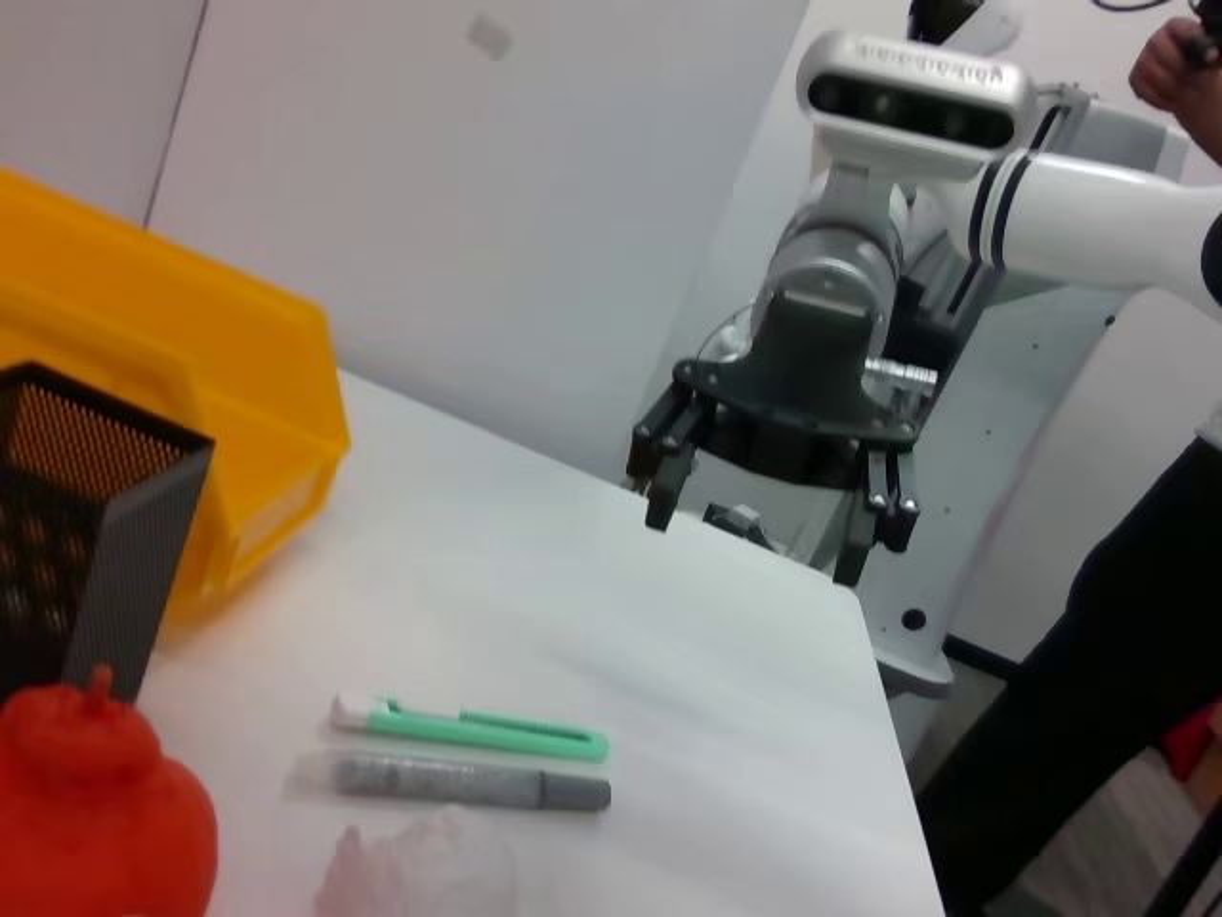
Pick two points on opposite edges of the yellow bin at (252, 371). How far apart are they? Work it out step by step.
True size ≈ 19.4 cm
Edge pixels: (62, 197), (294, 529)
Size in pixels = √((294 - 62)² + (529 - 197)²) = 405 px
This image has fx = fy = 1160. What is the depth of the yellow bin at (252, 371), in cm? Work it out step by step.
Distance from the camera = focal length × true size / size in pixels = 1160 × 19.4 / 405 = 55.6 cm
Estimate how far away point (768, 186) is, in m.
2.283
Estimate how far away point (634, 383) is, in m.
0.900
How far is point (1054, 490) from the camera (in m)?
2.691
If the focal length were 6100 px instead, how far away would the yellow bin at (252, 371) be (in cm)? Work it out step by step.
Distance from the camera = focal length × true size / size in pixels = 6100 × 19.4 / 405 = 292.2 cm
